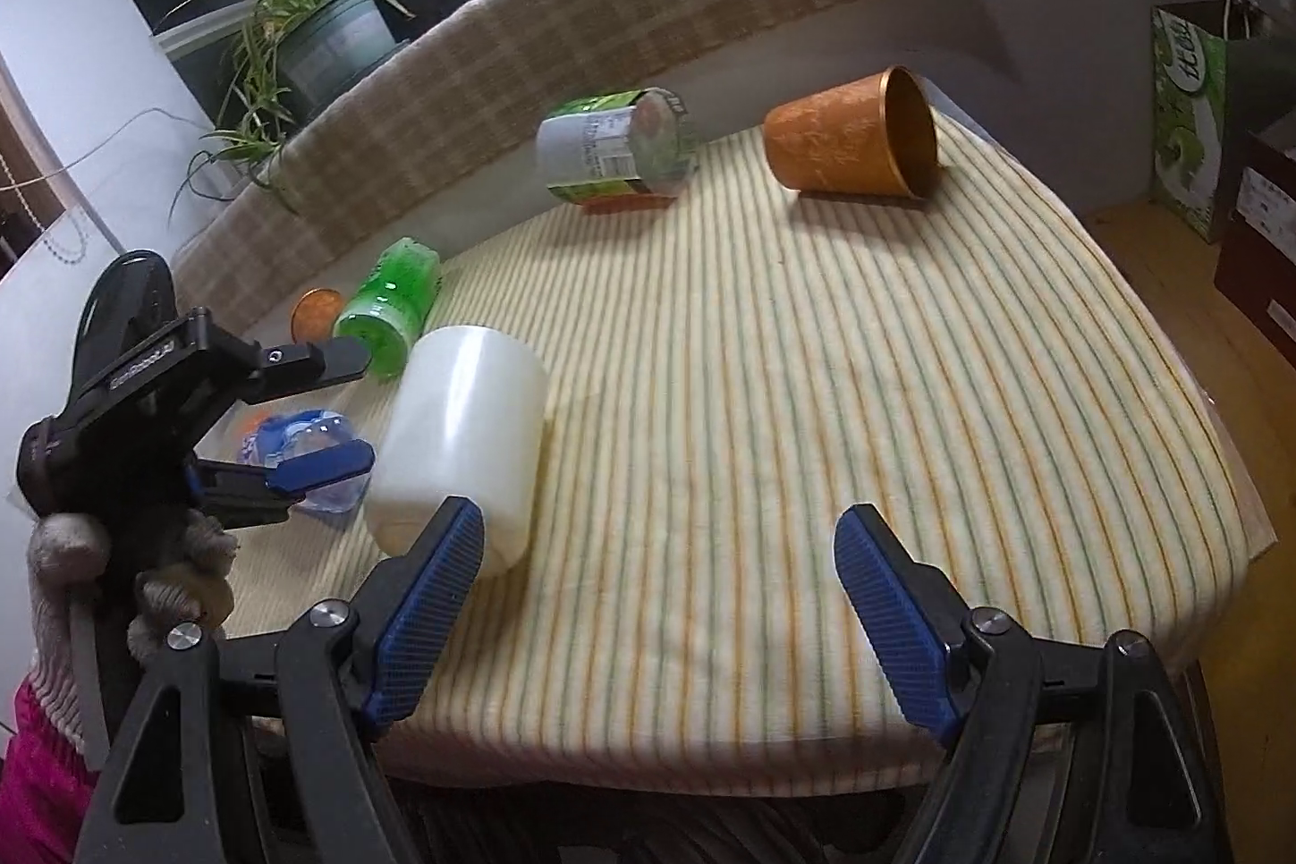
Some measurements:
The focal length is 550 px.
the labelled can located at (606,151) measured length ... 11.8 cm
